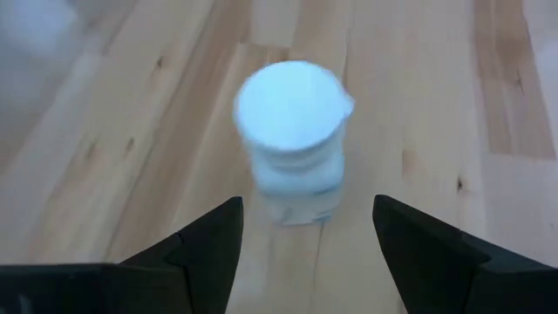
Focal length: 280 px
I need the actual distance from the spot at (x=119, y=24) to the white bottle at (x=292, y=139), not the on-screen one. [centimetres] Round it. Answer: ~24 cm
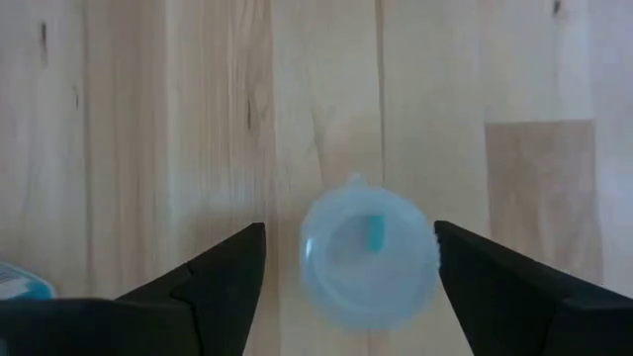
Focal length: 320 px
I need the actual distance from the spot at (x=600, y=272) to the spot at (x=313, y=44), not the on-screen one. [centimetres] Round it. Answer: ~15 cm
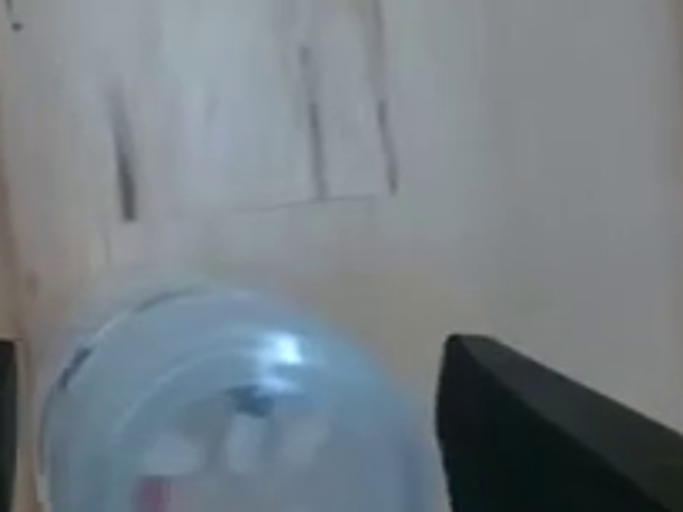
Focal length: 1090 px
I need the actual distance from the small translucent bottle at (x=242, y=486) to the spot at (x=356, y=172), not the on-screen one. [centimetres] Round it. Answer: ~7 cm
